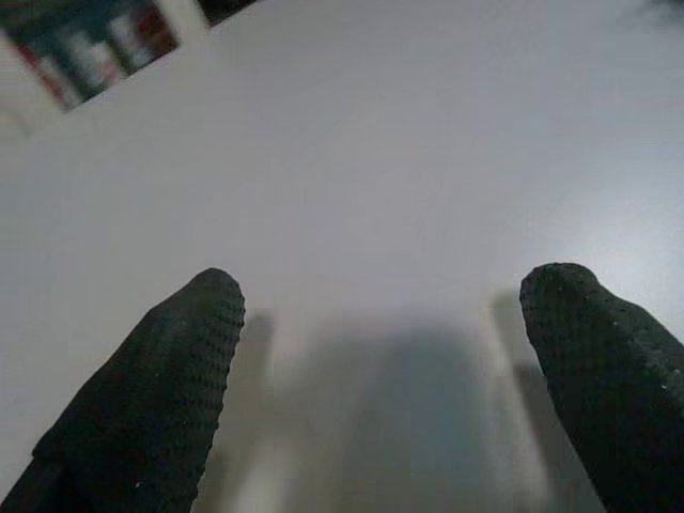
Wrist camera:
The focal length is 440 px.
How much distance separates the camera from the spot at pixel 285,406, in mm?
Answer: Approximately 117 millimetres.
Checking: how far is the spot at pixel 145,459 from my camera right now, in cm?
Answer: I'd say 6.0 centimetres.
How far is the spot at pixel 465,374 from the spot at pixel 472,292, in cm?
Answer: approx 2.6 centimetres
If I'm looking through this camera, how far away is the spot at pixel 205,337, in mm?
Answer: It's 77 millimetres away.
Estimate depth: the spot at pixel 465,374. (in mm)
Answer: Depth: 111 millimetres.
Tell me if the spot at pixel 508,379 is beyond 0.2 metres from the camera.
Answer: nope
